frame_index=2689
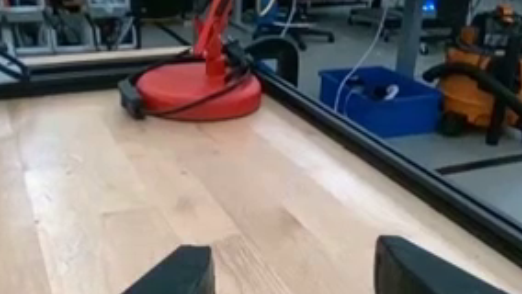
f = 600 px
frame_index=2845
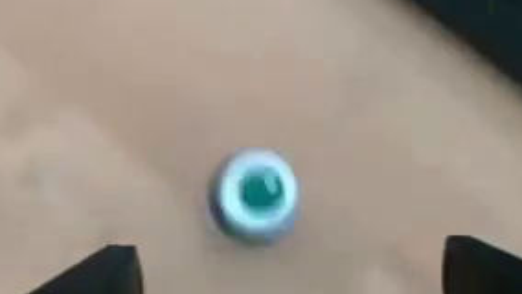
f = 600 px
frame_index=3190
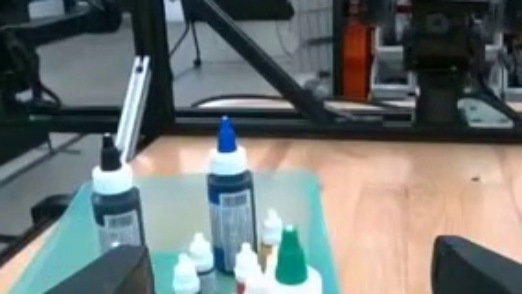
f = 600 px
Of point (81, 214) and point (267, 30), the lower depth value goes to point (81, 214).
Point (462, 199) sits 0.568 meters from the camera.
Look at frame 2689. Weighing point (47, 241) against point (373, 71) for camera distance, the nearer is point (47, 241).
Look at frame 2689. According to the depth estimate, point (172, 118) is 0.648 meters from the camera.
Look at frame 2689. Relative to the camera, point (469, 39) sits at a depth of 2.970 meters.
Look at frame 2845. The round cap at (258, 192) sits 0.306 meters from the camera.
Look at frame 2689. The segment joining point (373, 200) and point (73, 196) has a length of 0.247 meters.
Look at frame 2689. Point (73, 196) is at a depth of 0.479 meters.
